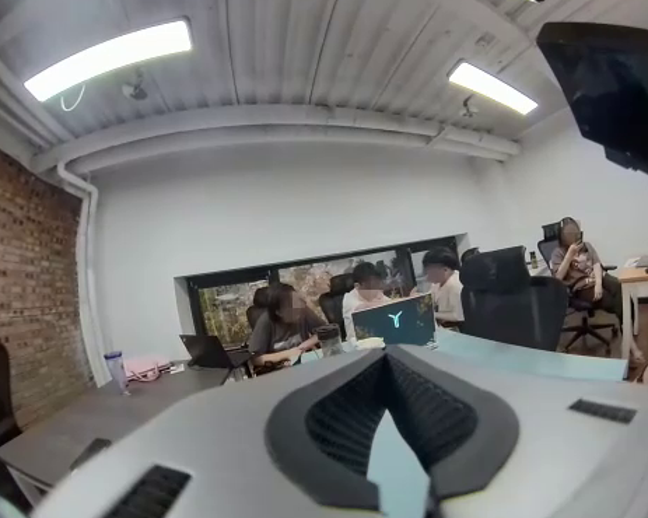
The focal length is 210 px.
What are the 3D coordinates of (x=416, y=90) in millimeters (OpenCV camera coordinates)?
(897, -1779, 1677)

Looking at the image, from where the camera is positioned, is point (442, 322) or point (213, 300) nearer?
point (442, 322)

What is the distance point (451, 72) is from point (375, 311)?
5.246 feet

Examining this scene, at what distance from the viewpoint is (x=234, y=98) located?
163.5cm

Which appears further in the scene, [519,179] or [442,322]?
[519,179]

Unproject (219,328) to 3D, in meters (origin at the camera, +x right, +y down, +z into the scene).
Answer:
(-1.102, 0.719, 2.127)

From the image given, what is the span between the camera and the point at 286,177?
2106 millimetres

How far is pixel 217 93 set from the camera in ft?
5.02

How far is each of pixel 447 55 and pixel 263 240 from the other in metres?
2.45

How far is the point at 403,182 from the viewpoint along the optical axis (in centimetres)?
234.8

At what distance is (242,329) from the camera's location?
7.086ft

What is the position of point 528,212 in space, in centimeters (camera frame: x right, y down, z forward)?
(277.8, -62.2, 203.0)

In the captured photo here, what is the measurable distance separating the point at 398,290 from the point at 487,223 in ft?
5.91

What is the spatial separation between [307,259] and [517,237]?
2.92m

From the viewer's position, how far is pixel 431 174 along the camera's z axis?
2430mm

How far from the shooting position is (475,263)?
2.452ft

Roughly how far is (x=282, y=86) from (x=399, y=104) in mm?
1288

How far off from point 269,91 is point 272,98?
0.10 meters

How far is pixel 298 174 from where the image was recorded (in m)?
2.13

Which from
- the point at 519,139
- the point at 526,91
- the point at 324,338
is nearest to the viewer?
the point at 324,338

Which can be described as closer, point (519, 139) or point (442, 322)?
point (442, 322)

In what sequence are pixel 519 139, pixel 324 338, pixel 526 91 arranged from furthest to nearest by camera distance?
pixel 519 139
pixel 526 91
pixel 324 338

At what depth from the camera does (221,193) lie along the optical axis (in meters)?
1.98
